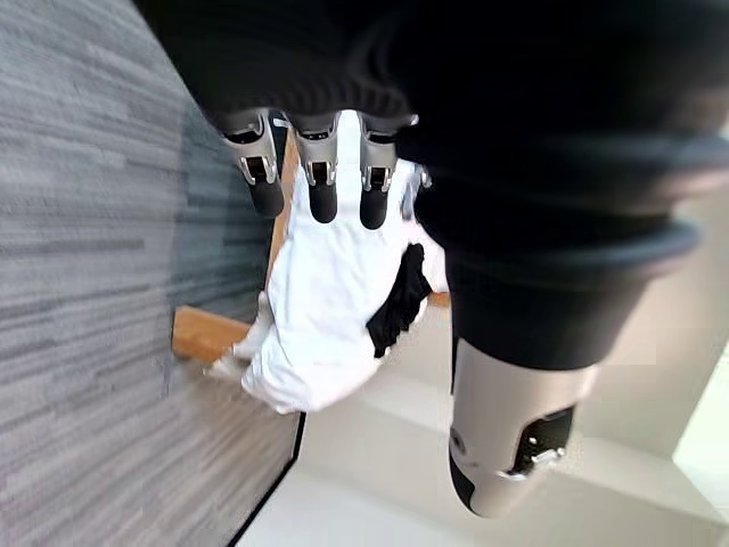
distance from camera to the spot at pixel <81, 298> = 72.2 cm.
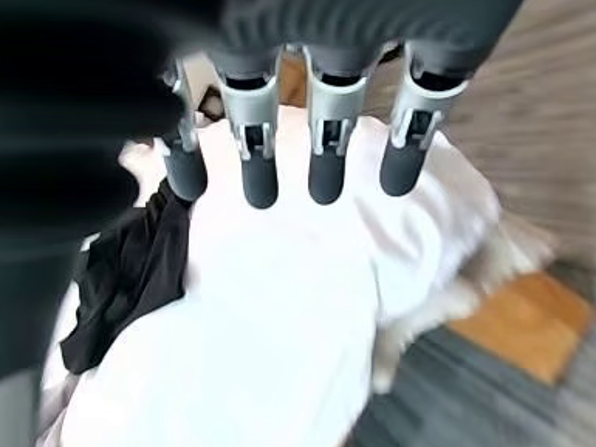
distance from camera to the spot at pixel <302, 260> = 49.7 cm.
